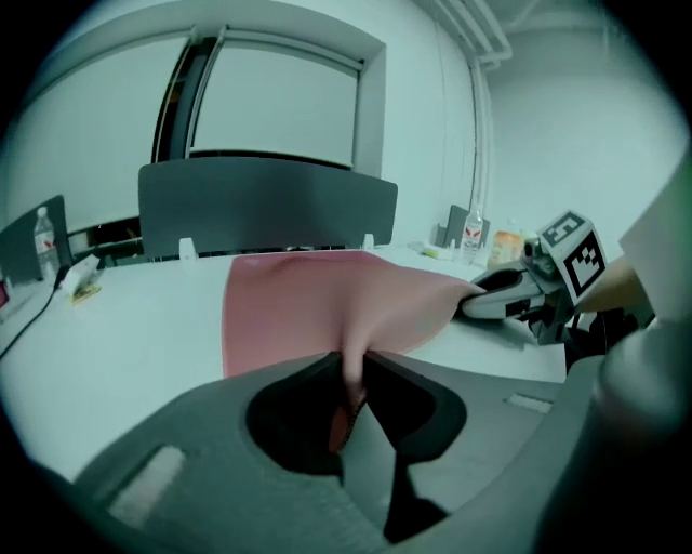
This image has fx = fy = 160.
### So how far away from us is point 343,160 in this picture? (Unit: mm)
672 mm

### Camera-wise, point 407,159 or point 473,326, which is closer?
point 473,326

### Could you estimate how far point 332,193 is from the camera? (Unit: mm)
442 mm

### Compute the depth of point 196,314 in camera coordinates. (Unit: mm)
154 mm

